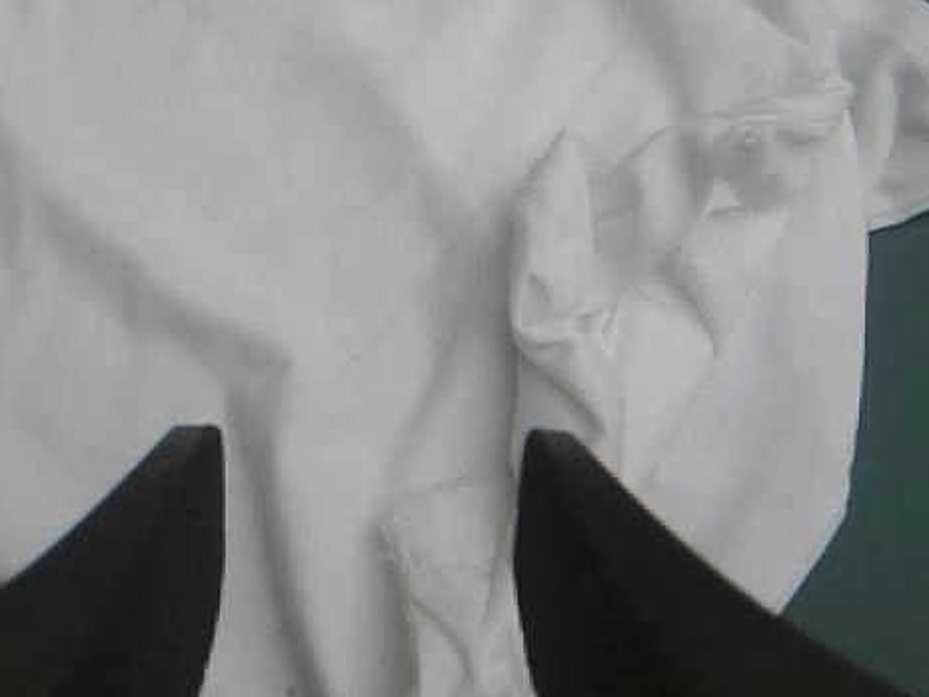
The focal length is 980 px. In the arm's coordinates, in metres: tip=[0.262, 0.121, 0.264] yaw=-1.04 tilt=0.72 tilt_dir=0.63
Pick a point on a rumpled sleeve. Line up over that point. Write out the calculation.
Rumpled sleeve: at (662, 248)
Going straight down, the gripper lands at: (410, 562)
Gap right in the image ≈ 0.077 m
Gap up in the image ≈ 0.093 m
Image right, in the arm's axes = (cos(yaw), sin(yaw)) = (cos(-1.04), sin(-1.04)) = (0.506, -0.862)
Image up, in the arm's axes = (-sin(yaw), cos(yaw)) = (0.862, 0.506)
Move = gap right · image right + gap up · image up = 0.077 · (0.506, -0.862) + 0.093 · (0.862, 0.506) = (0.119, -0.019) m
Goal = tip + move = (0.262, 0.121) + (0.119, -0.019) = (0.381, 0.102) m
Length of the move = √(0.119² + (-0.019)²) = 0.121 m
Already lined up (within 0.02 m)? 0.121 ≥ 0.02, so no
